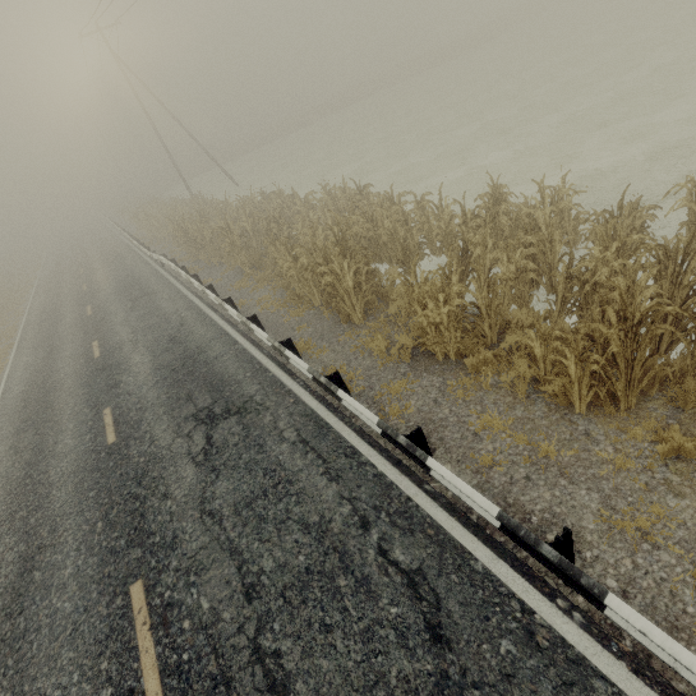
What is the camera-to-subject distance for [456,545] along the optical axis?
4.47 m

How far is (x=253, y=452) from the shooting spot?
22.8 feet

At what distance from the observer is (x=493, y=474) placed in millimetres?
5204

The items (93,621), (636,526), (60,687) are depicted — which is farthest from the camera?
(93,621)

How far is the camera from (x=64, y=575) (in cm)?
622

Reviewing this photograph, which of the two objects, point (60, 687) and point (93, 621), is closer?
point (60, 687)

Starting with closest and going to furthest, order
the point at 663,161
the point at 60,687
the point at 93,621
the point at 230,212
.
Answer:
1. the point at 60,687
2. the point at 93,621
3. the point at 663,161
4. the point at 230,212

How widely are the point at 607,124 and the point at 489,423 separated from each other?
15.9m

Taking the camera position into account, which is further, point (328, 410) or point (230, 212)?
point (230, 212)

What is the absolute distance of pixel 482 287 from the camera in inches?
261

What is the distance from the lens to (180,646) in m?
4.60

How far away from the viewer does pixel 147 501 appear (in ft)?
22.5

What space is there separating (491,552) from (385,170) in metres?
22.2

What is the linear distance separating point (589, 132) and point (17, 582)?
21.1 meters

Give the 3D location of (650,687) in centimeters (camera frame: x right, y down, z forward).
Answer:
(240, 270, 305)

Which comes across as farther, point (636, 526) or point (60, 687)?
point (60, 687)

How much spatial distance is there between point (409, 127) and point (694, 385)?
3102cm
